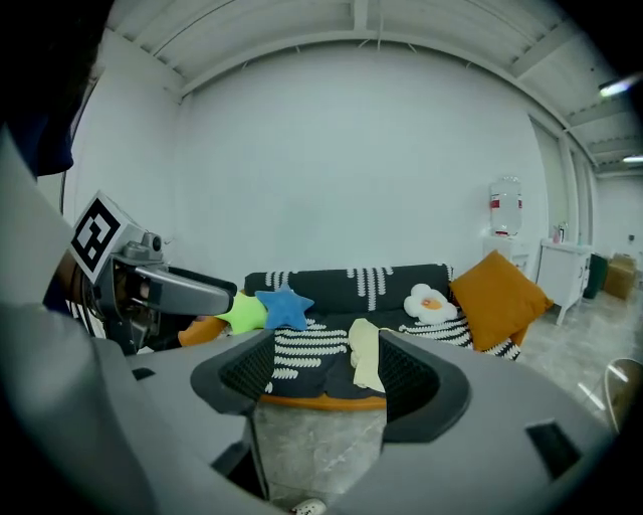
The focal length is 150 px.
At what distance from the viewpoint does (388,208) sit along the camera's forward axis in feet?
3.081

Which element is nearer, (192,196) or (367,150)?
(367,150)

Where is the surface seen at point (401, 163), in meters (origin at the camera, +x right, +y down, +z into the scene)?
(0.538, -0.629, 0.865)

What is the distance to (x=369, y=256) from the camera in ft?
3.338

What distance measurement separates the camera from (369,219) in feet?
3.184

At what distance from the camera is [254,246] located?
1.122 m

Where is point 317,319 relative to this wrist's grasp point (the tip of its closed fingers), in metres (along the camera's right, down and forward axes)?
(-0.016, 0.347, 0.824)

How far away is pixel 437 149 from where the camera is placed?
797mm

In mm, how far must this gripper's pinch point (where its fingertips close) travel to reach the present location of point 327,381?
576

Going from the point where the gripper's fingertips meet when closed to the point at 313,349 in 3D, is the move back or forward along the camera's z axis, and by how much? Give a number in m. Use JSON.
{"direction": "forward", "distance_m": 0.561}

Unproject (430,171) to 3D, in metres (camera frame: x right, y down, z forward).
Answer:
(0.755, -0.591, 0.843)

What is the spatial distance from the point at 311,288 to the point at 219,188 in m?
1.108

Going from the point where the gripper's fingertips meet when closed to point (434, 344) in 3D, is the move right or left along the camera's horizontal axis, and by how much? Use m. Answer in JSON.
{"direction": "right", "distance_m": 0.060}

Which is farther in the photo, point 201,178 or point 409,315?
point 201,178

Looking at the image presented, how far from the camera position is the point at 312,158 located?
3.072ft

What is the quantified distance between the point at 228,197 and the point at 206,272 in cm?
73.2

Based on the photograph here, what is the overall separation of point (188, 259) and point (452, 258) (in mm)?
2345

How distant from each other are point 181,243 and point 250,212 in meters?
0.938

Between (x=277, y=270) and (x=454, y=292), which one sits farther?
(x=277, y=270)

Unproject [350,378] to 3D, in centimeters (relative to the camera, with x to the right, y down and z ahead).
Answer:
(11.2, 48.0, 50.0)

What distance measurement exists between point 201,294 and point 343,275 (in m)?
0.940

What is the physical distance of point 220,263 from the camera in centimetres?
119.8

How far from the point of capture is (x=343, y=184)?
0.948m

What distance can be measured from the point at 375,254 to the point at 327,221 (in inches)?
15.73

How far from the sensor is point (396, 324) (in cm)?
77.9
